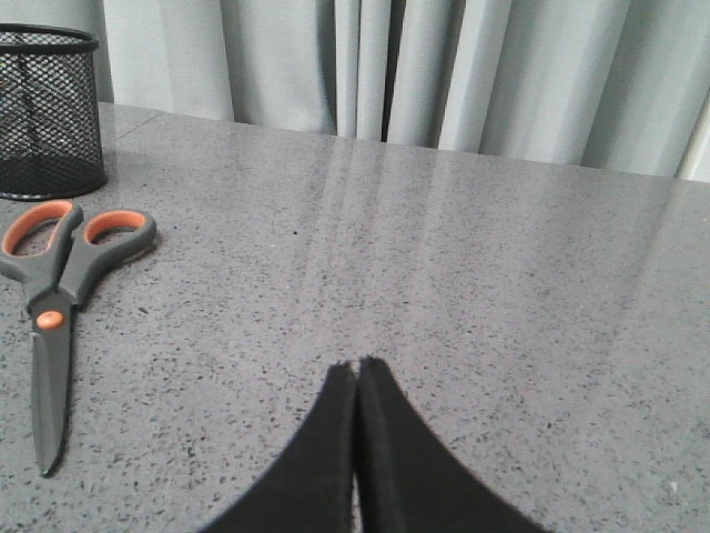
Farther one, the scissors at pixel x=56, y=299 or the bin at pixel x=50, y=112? I think the bin.
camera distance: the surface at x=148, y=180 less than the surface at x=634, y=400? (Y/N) N
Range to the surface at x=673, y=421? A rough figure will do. 23cm or so.
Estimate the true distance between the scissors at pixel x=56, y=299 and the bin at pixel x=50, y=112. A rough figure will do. Estimated: 16cm.
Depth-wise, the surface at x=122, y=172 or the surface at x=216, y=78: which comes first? The surface at x=122, y=172 is nearer the lens.
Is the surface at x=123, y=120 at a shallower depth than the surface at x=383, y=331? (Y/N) N
